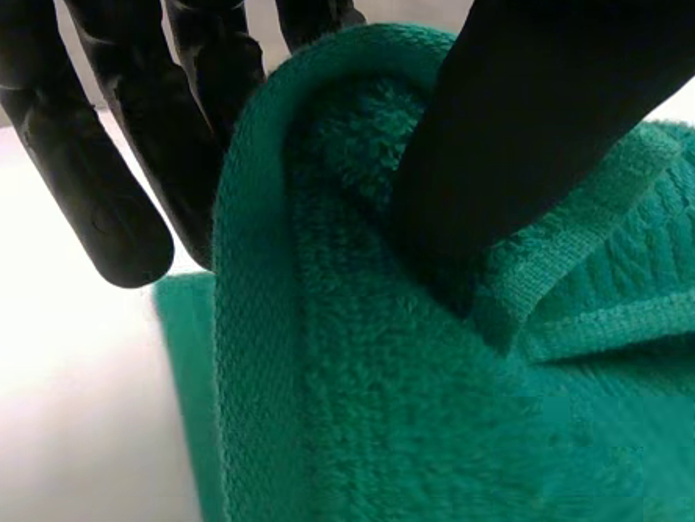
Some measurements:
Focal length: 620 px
(1) How much distance separates the camera from pixel (135, 317)?
1: 0.842 metres
2: 0.480 metres
3: 0.273 metres
4: 0.156 metres
Solution: 3
(2) How much distance separates the camera from pixel (85, 380)?
1: 0.502 metres
2: 0.109 metres
3: 0.051 metres
4: 0.234 metres
Solution: 4
(3) How much distance separates the camera from pixel (169, 514)?
1: 0.394 metres
2: 0.175 metres
3: 0.263 metres
Solution: 2
(4) How much distance separates the camera from pixel (99, 445)?
1: 0.201 metres
2: 0.139 metres
3: 0.096 metres
4: 0.066 metres
Solution: 1
(5) How much distance separates the camera from pixel (72, 486)?
1: 0.186 metres
2: 0.273 metres
Solution: 1
(6) How much distance separates the camera from pixel (185, 428)?
1: 0.207 metres
2: 0.883 metres
3: 0.428 metres
Solution: 1
(7) Is pixel (111, 455) at less than 0.3 metres from the camera?
1: Yes
2: No
Solution: 1
(8) Between pixel (111, 455) and pixel (169, 514), how far is it?
1: 0.017 metres
2: 0.036 metres
Solution: 2
